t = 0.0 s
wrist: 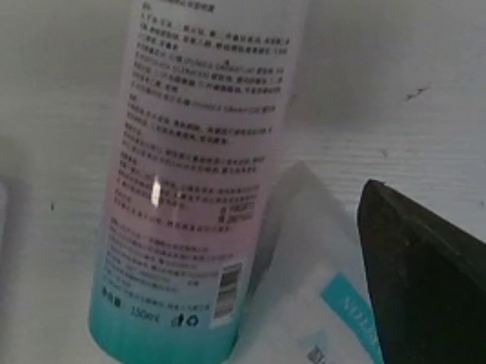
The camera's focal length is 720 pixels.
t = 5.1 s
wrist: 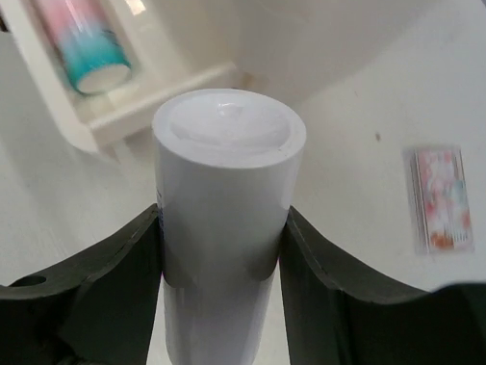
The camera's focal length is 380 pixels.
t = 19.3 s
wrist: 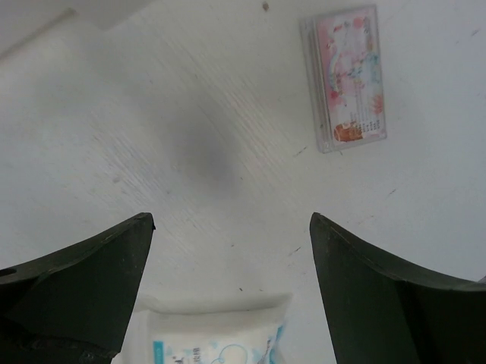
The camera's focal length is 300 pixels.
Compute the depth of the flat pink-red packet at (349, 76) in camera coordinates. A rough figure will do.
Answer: 261 millimetres
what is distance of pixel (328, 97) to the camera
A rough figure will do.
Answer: 262 millimetres
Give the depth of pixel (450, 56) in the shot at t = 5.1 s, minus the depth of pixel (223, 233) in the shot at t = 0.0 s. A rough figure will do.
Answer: 254 millimetres
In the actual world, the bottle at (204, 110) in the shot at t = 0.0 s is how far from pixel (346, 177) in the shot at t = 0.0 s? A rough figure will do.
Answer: 67 millimetres
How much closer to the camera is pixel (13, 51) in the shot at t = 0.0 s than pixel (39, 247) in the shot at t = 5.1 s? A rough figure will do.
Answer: 147 millimetres
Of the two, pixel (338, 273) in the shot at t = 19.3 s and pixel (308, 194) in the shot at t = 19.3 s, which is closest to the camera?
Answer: pixel (338, 273) in the shot at t = 19.3 s
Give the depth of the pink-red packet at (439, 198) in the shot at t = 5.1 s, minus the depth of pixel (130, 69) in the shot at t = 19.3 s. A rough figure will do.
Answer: 167 millimetres
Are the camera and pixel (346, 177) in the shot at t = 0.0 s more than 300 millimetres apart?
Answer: no
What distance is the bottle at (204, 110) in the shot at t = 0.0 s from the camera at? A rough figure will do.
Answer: 170 millimetres
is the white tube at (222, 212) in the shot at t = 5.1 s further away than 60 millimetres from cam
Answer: yes
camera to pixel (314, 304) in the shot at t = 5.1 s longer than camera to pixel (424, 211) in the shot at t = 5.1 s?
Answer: no
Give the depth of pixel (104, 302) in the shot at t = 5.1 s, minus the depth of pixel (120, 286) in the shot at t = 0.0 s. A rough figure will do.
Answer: -115 millimetres
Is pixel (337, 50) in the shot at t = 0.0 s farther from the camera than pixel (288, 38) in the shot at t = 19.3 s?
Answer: no
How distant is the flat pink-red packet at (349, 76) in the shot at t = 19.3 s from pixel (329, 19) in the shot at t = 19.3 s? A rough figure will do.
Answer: 50 millimetres
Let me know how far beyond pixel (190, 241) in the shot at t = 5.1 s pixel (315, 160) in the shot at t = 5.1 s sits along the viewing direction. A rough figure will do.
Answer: 288 millimetres
